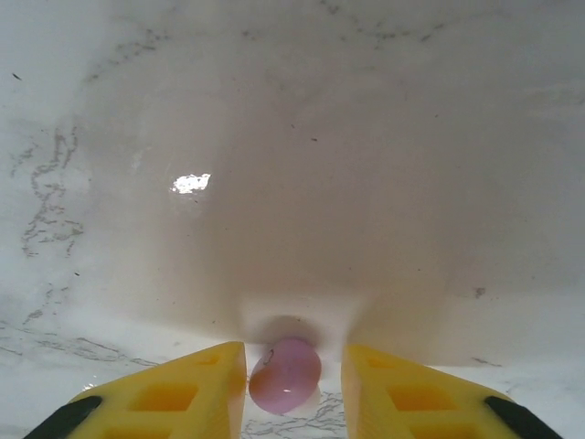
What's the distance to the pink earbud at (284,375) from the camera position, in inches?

I'd say 4 in.

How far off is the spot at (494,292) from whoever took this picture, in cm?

8 cm, roughly.

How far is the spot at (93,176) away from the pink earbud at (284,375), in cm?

6 cm

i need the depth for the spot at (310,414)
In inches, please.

5 in or so.

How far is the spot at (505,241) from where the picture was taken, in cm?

Looks like 7 cm.

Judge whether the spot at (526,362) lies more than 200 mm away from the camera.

no

